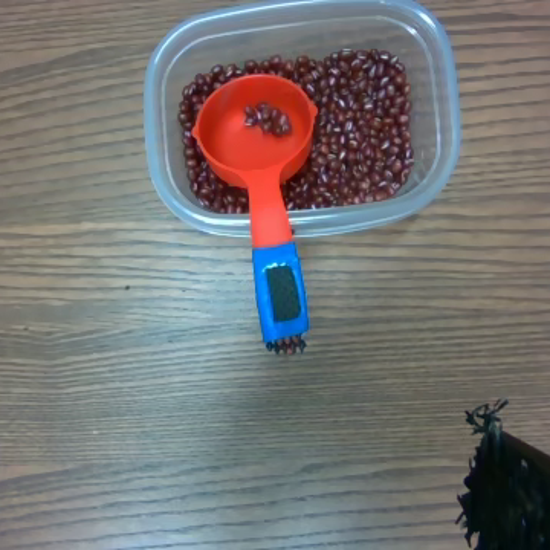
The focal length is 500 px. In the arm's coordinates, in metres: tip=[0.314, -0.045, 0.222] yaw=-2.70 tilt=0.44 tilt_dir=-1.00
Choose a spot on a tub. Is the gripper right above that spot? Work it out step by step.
Tub: pixel (434, 92)
Where the gripper would land: (258, 329)
Offset right in the picture ≈ 0.090 m
Offset up in the picture ≈ 0.130 m
Picture right, in the arm's axes = (cos(yaw), sin(yaw)) = (cos(-2.70), sin(-2.70)) = (-0.904, -0.427)
Picture up, in the arm's axes = (-sin(yaw), cos(yaw)) = (0.427, -0.904)
Move = offset right × picture right + offset up × picture up = 0.090 × (-0.904, -0.427) + 0.130 × (0.427, -0.904) = (-0.026, -0.156) m
Goal = tip + move = (0.314, -0.045) + (-0.026, -0.156) = (0.288, -0.201) m
Length of the move = √((-0.026)² + (-0.156)²) = 0.158 m
Lined up (within 0.02 m)? 0.158 ≥ 0.02, so no
